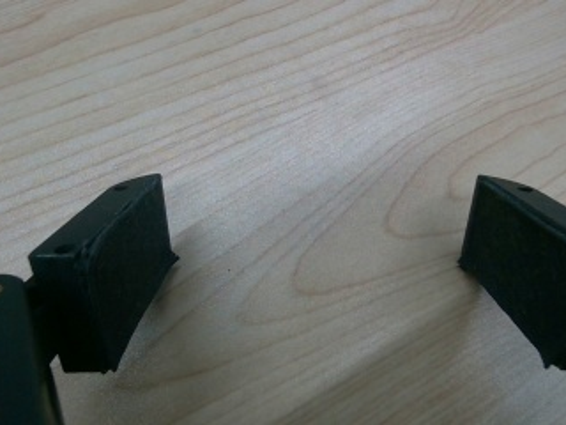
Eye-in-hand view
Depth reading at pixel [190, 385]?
about 9.1 centimeters
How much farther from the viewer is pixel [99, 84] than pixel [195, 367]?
about 3.5 centimeters
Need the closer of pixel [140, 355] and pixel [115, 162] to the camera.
pixel [140, 355]
